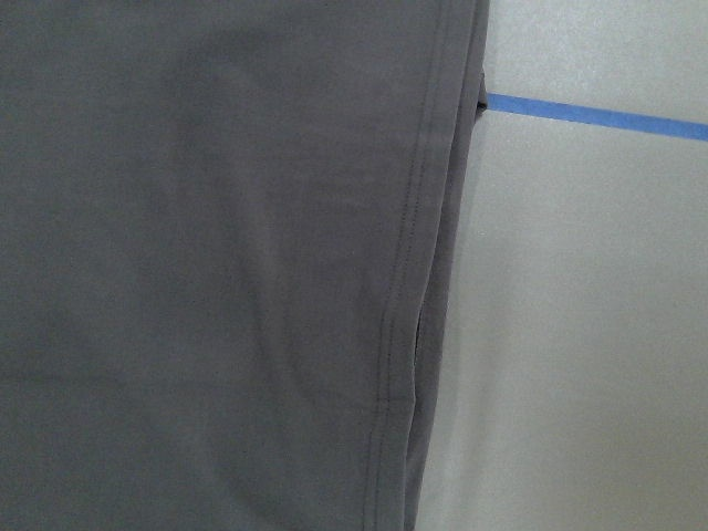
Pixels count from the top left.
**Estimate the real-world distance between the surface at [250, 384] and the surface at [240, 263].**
2.7 inches.

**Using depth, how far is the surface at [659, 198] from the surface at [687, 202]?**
0.6 inches.

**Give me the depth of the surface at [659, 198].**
11.4 inches.

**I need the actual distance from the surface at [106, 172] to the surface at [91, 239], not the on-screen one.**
1.6 inches.

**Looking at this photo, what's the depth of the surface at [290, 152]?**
11.8 inches.

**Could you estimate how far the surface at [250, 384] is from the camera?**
11.1 inches.

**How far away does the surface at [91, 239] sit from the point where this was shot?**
11.8 inches.

